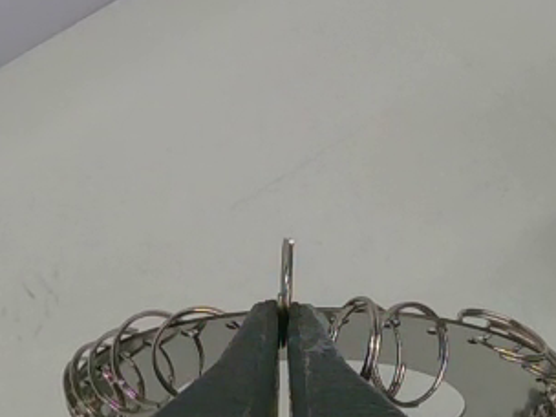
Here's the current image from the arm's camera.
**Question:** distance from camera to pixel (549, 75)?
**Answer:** approximately 462 mm

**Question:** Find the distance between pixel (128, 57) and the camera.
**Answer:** approximately 571 mm

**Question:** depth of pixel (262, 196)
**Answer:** approximately 462 mm

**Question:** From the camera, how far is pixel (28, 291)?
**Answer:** approximately 463 mm

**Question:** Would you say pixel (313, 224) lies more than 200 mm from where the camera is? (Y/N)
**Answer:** Y

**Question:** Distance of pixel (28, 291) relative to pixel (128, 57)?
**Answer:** approximately 208 mm

